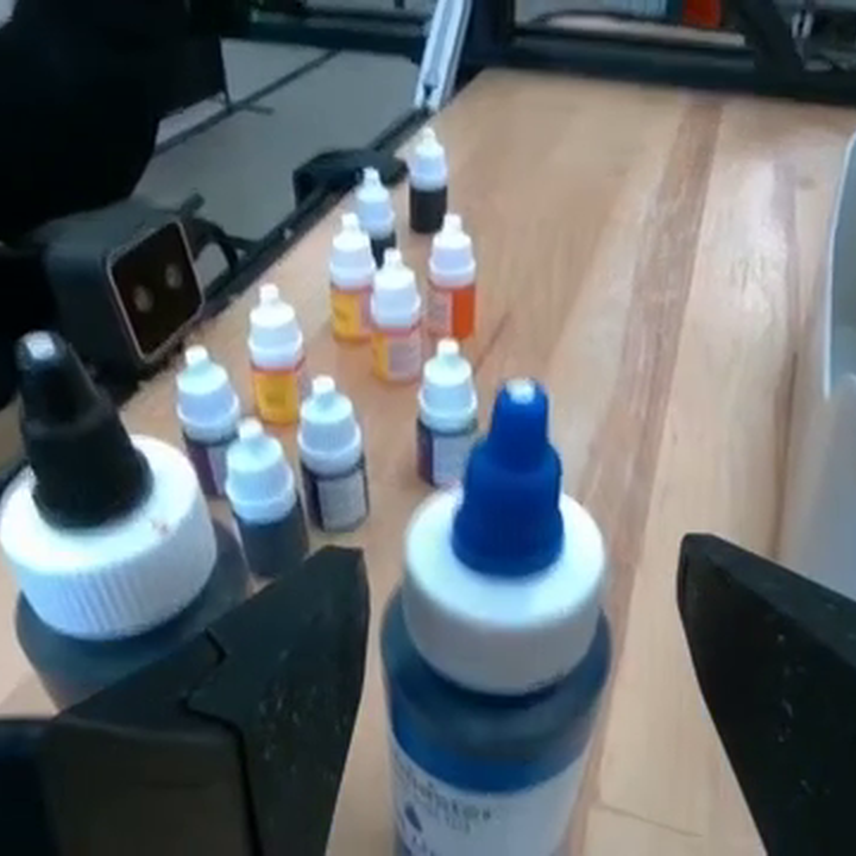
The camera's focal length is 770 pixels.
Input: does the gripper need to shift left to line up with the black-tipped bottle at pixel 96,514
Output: Yes
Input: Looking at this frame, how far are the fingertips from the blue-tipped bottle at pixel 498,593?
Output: 0.014 metres
